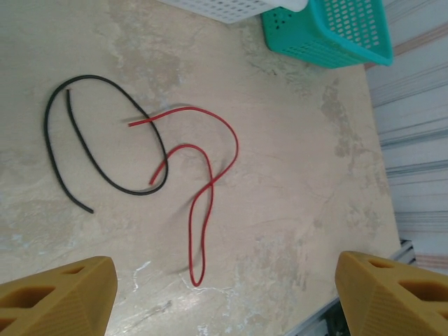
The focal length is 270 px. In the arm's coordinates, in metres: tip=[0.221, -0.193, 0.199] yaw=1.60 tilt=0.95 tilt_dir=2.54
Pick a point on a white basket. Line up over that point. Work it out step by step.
White basket: pixel (225, 13)
Spot straight below the gripper: (86, 248)
Offset right in the image: about 0.116 m
Offset up in the image: about 0.284 m
Image right, in the arm's axes = (cos(yaw), sin(yaw)) = (cos(1.60), sin(1.60)) = (-0.029, 1.000)
Image up, in the arm's axes = (-sin(yaw), cos(yaw)) = (-1.000, -0.029)
Move = offset right * image right + offset up * image up = 0.116 * (-0.029, 1.000) + 0.284 * (-1.000, -0.029) = (-0.287, 0.108) m
Goal = tip + move = (0.221, -0.193) + (-0.287, 0.108) = (-0.066, -0.085) m
Length of the move = sqrt((-0.287)^2 + 0.108^2) = 0.307 m
Already lined up (within 0.02 m)? 0.307 >= 0.02, so no
